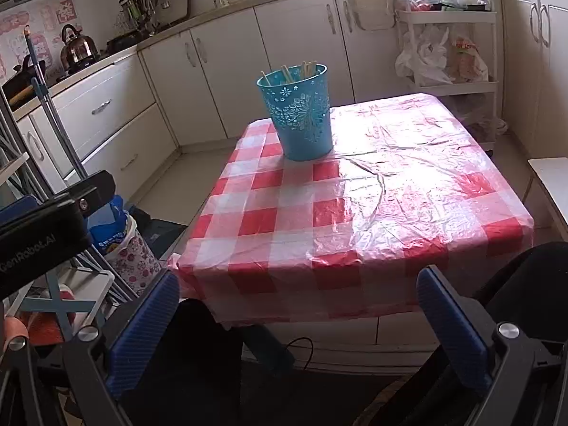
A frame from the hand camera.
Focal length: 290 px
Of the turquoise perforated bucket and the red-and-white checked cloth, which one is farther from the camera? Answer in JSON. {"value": "turquoise perforated bucket"}
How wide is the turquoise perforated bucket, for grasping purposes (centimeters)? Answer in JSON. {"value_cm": 11.0}
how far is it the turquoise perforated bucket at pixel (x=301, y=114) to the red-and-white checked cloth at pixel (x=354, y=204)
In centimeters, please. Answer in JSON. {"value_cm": 18.8}
